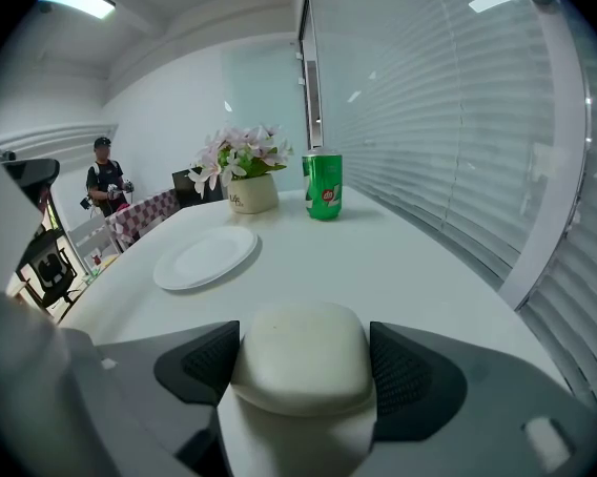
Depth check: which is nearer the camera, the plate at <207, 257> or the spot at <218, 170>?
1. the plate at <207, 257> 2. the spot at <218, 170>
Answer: 1.
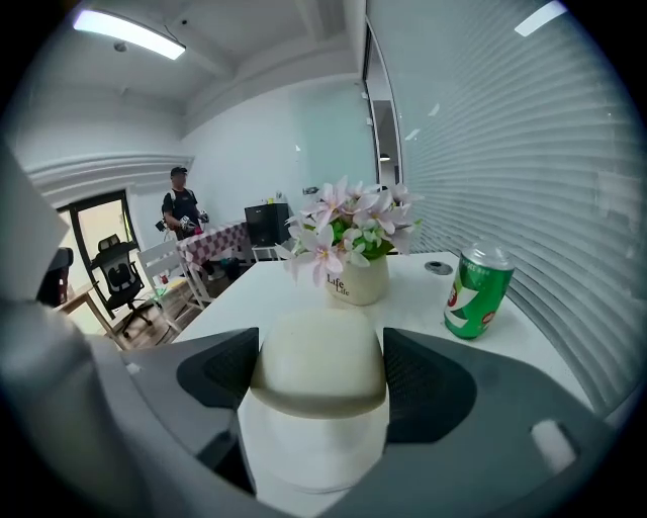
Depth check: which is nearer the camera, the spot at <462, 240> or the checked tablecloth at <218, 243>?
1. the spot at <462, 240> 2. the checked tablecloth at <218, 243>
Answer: 1.
